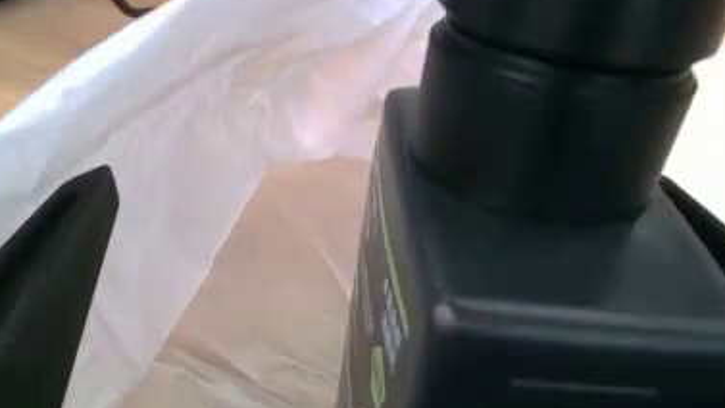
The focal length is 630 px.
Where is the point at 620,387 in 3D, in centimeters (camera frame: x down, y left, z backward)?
(1.8, -2.5, -6.4)

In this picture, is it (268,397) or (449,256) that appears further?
(268,397)

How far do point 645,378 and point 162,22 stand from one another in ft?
0.33

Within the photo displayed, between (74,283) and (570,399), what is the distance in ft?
0.24

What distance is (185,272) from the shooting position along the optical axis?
0.16 m

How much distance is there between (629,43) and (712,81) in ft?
0.54

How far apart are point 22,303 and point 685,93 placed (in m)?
0.09

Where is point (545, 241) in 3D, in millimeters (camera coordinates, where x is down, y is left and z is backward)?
(4, -20, -71)

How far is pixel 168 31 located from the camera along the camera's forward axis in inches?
4.63

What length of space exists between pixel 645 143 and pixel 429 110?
2.4cm

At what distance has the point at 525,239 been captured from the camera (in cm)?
7.1

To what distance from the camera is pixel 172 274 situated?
156mm

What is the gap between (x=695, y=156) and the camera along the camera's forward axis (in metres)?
0.20

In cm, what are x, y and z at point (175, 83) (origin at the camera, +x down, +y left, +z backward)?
(-2.5, 3.9, -12.7)

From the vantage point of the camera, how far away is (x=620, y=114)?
67 mm

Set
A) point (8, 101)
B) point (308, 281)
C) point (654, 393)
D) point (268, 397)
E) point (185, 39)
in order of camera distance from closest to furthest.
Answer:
point (654, 393), point (185, 39), point (268, 397), point (308, 281), point (8, 101)

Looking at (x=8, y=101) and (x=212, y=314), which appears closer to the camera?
(x=212, y=314)

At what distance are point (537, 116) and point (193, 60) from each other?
0.08m

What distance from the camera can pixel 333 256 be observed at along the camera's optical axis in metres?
0.20

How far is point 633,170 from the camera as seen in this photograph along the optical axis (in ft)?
0.24

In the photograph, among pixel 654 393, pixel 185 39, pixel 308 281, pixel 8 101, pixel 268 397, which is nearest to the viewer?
pixel 654 393

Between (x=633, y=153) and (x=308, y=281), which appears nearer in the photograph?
(x=633, y=153)

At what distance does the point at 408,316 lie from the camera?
2.64 inches
